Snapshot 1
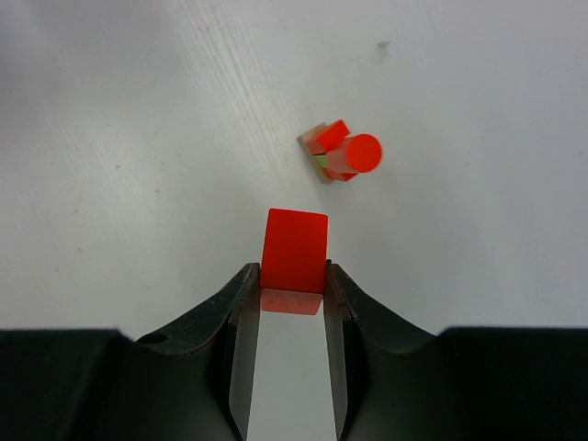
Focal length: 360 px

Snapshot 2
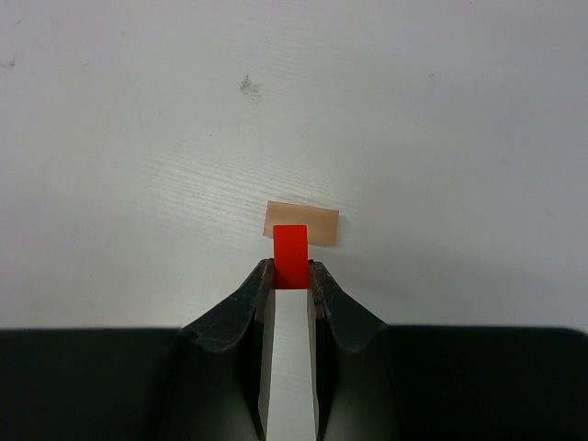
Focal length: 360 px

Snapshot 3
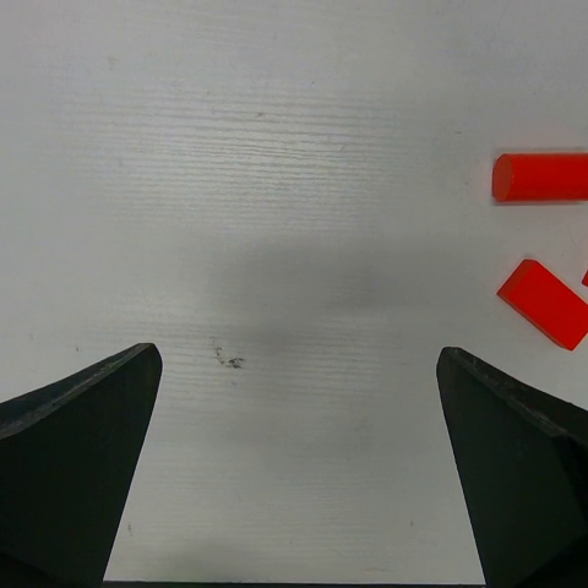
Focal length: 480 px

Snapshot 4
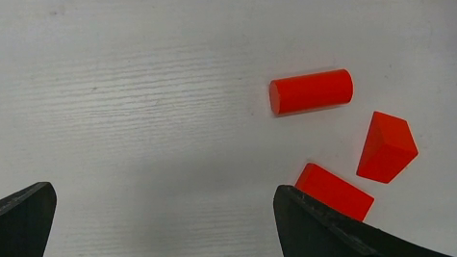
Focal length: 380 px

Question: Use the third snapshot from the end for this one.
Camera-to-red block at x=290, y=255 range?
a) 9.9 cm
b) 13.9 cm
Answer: b

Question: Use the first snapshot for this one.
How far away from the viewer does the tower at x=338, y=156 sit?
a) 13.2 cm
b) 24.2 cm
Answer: b

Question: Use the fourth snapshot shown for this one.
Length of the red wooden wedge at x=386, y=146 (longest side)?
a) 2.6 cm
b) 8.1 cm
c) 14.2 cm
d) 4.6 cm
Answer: d

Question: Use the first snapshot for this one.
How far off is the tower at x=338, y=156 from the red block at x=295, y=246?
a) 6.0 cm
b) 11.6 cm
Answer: b

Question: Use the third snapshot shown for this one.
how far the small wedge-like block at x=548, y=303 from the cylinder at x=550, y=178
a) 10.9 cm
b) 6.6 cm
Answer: b

